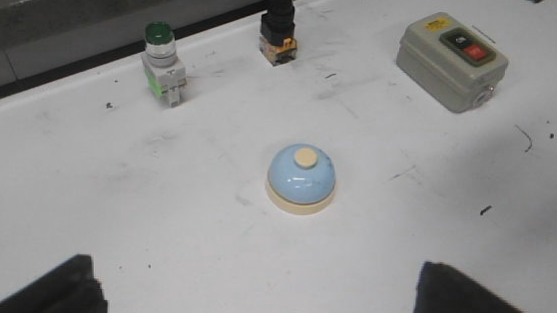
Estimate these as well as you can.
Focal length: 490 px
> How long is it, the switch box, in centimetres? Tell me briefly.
11.0 centimeters.
